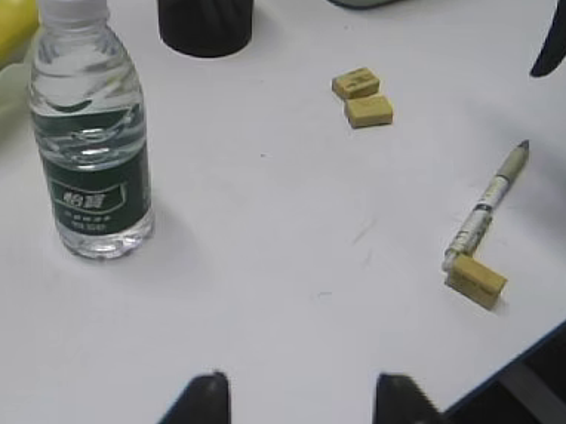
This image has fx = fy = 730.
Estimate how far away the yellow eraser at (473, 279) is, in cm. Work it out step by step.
True size ≈ 3.1 cm
Edges: (452, 267), (498, 294)
Apparent size = √((498 − 452)² + (294 − 267)²) = 53 px
Depth = focal length × true size / apparent size = 730 × 3.1 / 53 = 42.7 cm
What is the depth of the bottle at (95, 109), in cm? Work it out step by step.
True size ≈ 5.4 cm
Edges: (33, 119), (143, 103)
Apparent size = √((143 − 33)² + (119 − 103)²) = 111 px
Depth = focal length × true size / apparent size = 730 × 5.4 / 111 = 35.5 cm
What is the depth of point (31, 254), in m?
0.44
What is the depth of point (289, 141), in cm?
52.3
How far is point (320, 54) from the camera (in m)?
0.60
